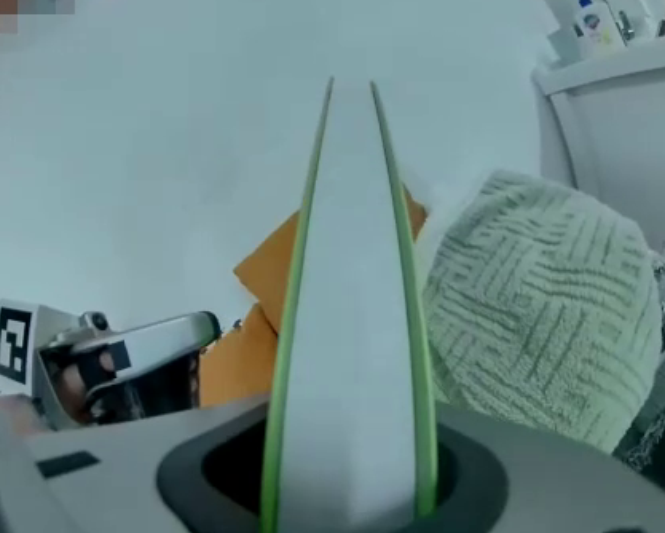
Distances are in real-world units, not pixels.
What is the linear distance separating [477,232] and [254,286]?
426 millimetres

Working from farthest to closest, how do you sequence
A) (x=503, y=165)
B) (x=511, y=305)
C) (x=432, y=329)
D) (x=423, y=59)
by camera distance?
(x=503, y=165) → (x=423, y=59) → (x=432, y=329) → (x=511, y=305)

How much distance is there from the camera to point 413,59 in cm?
43.9

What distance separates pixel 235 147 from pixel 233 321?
43.7 cm

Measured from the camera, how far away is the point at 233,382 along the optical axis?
42.9cm

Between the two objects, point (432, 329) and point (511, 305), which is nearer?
point (511, 305)

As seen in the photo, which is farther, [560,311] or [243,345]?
[243,345]

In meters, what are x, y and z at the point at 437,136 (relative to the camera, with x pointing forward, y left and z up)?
(0.493, -0.241, 0.303)

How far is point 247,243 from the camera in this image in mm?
558

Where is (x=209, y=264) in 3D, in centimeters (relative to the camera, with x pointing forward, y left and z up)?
(57.3, 31.0, 0.7)

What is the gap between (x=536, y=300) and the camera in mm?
185

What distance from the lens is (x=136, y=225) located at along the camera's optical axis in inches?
21.18

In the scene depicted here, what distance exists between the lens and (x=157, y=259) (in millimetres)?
567

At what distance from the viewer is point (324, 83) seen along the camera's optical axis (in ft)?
1.502

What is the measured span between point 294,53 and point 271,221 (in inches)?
15.27

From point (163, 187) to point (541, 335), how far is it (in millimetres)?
740

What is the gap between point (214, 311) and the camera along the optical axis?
613mm

